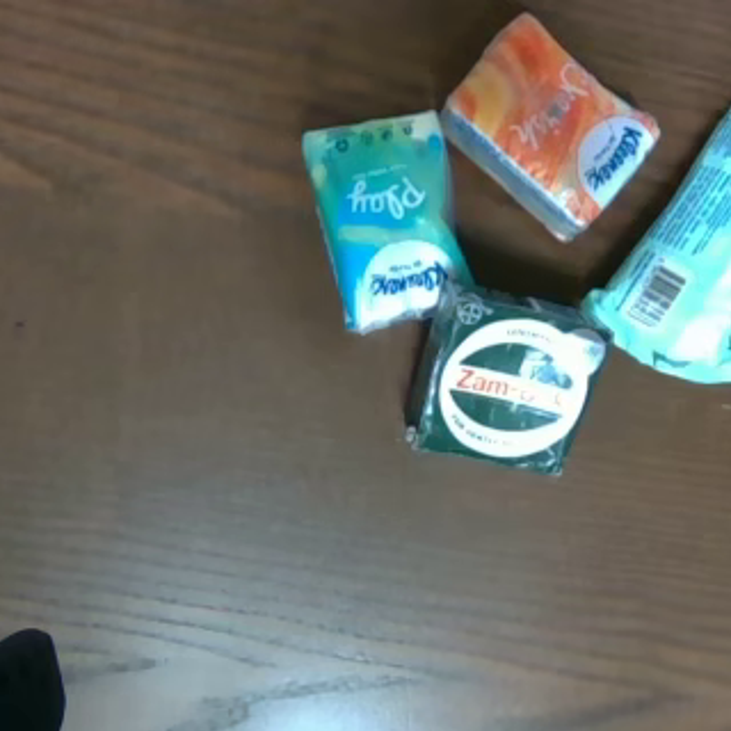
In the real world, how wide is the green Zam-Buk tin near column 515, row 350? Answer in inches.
Roughly 2.5 in

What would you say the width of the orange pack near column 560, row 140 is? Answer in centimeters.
Roughly 7.3 cm

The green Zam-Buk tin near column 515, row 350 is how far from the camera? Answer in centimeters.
Roughly 27.5 cm

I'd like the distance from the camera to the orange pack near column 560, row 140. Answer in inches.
Roughly 11.2 in

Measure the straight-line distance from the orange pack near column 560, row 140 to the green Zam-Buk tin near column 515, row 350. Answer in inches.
Roughly 3.3 in

